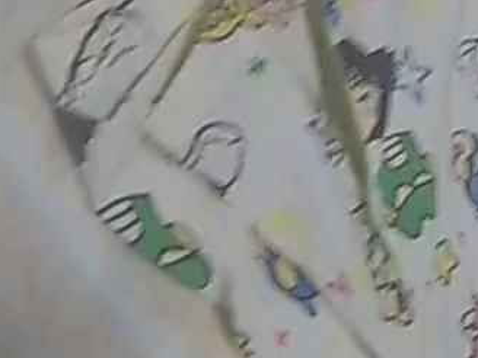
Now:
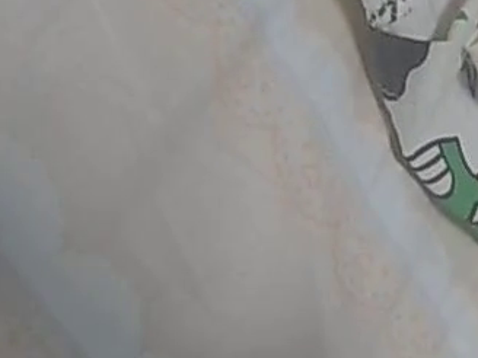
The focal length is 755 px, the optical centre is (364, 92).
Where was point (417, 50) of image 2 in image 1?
[92, 125]
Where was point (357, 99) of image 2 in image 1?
[53, 162]
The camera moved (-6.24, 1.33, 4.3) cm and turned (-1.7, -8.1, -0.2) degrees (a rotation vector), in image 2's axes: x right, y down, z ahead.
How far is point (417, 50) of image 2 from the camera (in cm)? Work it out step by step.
In image 1: (92, 125)
Lens distortion: too large to triangulate
Depth ≈ 18.6 cm
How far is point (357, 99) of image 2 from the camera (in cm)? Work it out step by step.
In image 1: (53, 162)
Lens distortion: too large to triangulate
Depth ≈ 19.2 cm
